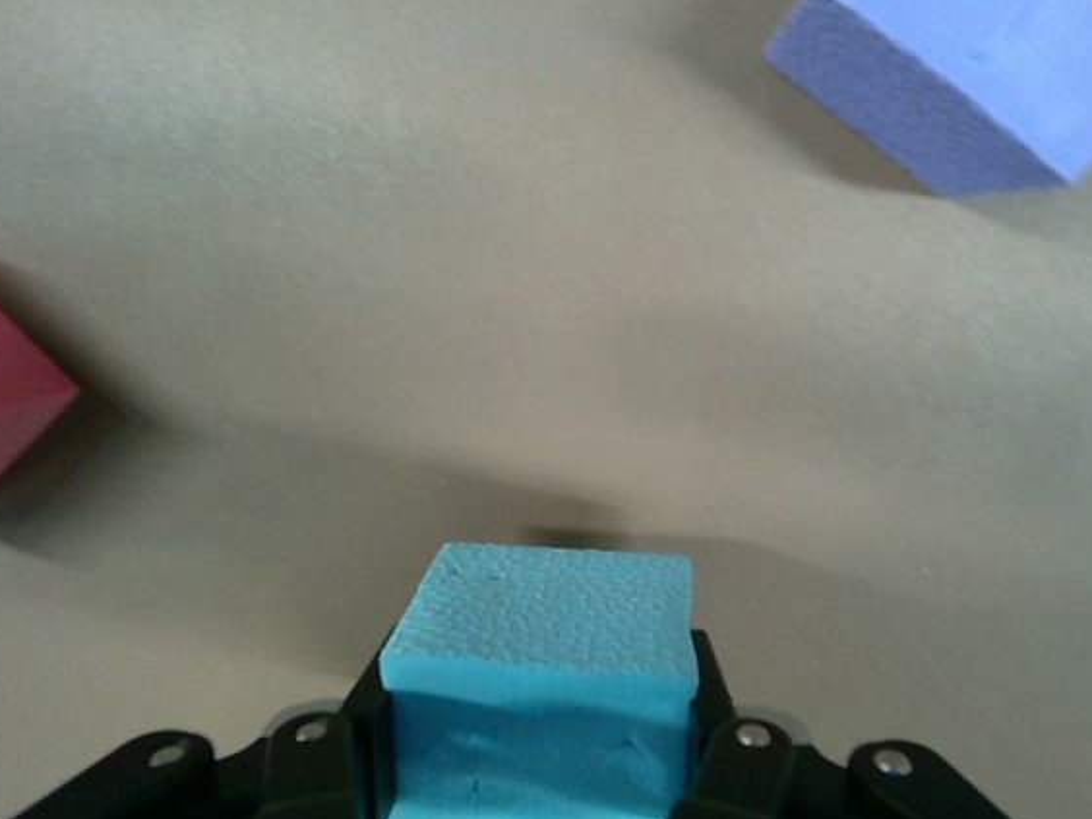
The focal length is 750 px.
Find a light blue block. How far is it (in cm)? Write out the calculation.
Position in the image: (541, 667)
Endpoints: (394, 701), (688, 710)
Size in pixels = √((688 − 394)² + (710 − 701)²) = 294 px
Real size ≈ 5.0 cm
Distance = focal length × real size ÷ size in pixels = 750 × 5.0 ÷ 294 = 12.8 cm
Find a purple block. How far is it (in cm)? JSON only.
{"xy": [992, 59], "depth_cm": 12.7}
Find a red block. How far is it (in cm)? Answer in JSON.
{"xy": [20, 392], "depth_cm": 19.1}
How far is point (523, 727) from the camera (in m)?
0.125
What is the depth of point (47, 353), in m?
0.208
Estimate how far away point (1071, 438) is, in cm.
20.0
